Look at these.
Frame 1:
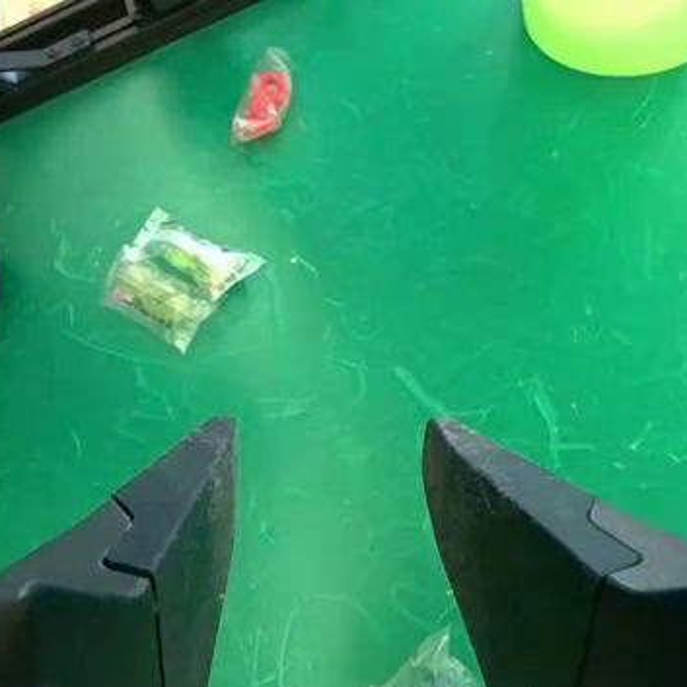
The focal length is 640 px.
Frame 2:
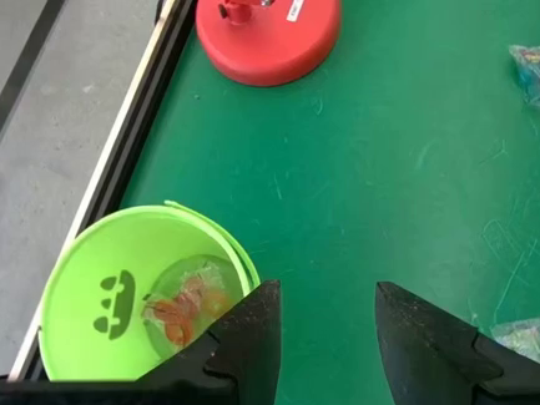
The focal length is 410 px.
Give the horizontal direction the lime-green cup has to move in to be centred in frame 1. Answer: Left.
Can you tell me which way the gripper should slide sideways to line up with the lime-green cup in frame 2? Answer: Left.
